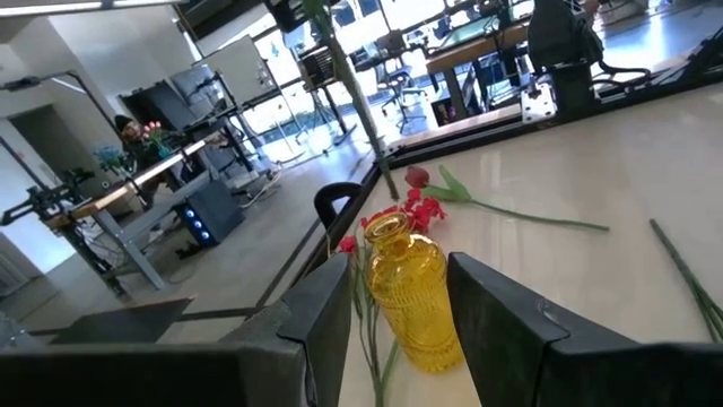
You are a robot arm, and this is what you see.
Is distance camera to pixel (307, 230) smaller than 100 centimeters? No
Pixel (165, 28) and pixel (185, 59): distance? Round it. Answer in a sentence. The segment joining pixel (165, 28) and pixel (185, 59) has a length of 37 centimeters.
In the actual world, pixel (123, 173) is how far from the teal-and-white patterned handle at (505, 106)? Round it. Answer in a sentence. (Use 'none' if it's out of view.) none
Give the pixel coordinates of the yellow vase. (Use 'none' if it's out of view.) (412, 287)
